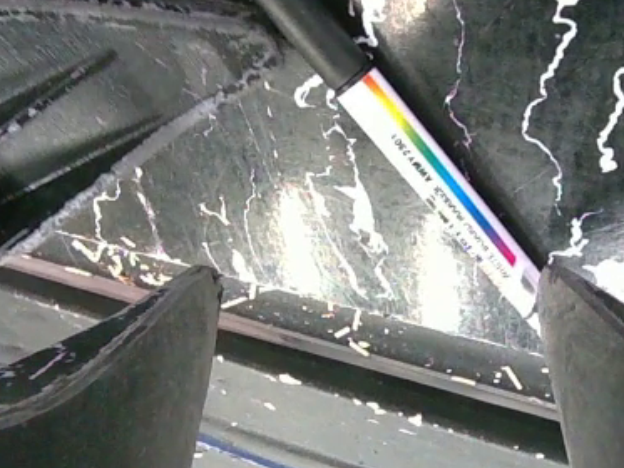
How far is the point at x=546, y=353 from me, looking through this camera, in mm?
Around 131 mm.
What's the z-distance of the point at x=288, y=450 from the camera, in mm?
I'd estimate 274 mm.
is the point at x=22, y=67 further away than 200 mm from cam
Nope.
